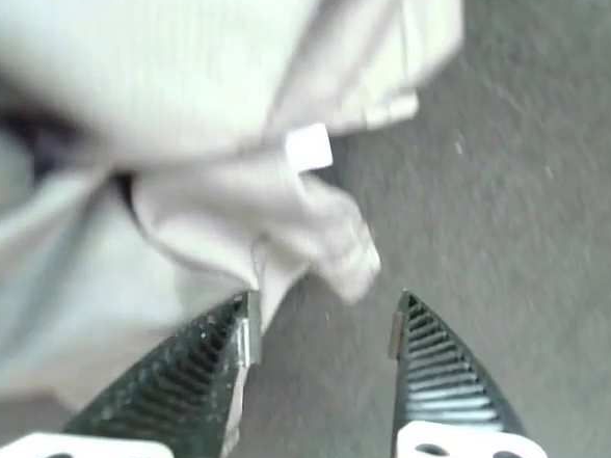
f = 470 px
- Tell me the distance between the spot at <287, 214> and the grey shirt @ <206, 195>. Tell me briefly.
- Straight line: 25 mm.
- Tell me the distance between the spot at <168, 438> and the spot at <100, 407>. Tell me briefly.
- Straight line: 15 mm.
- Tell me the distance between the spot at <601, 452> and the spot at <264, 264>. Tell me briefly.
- Straight line: 173 mm.
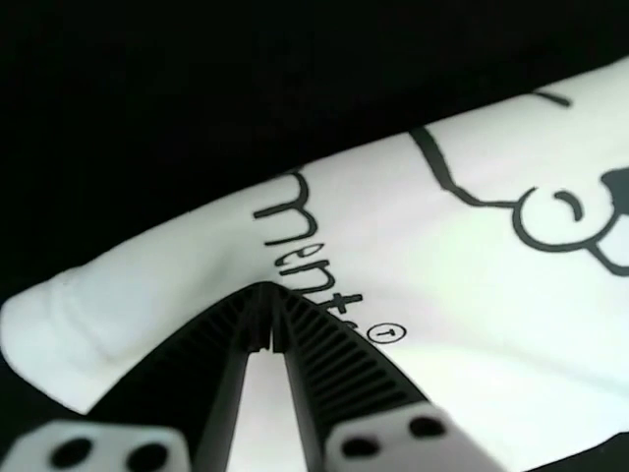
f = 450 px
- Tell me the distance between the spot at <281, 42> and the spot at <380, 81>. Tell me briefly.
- Straight line: 27 mm.
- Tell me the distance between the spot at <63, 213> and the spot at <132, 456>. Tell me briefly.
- Straight line: 80 mm.
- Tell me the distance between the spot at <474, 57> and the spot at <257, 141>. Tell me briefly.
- Straight line: 59 mm.
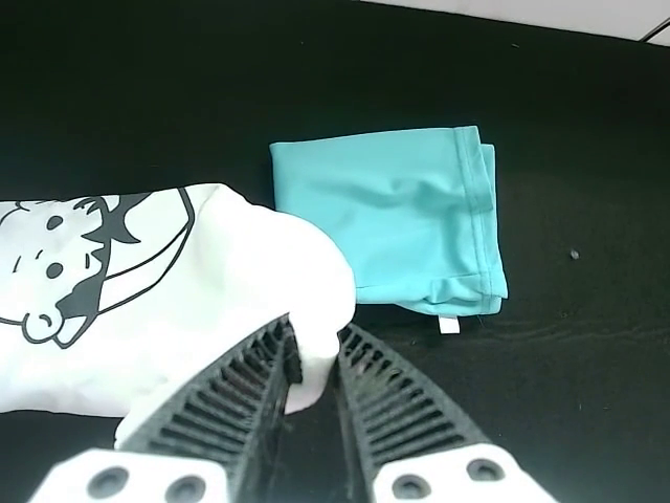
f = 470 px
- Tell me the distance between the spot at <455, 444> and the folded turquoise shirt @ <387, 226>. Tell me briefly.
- Straight line: 277 mm.
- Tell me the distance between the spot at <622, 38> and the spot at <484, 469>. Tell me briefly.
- Straight line: 551 mm.
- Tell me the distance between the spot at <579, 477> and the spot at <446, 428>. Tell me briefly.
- Straight line: 336 mm.
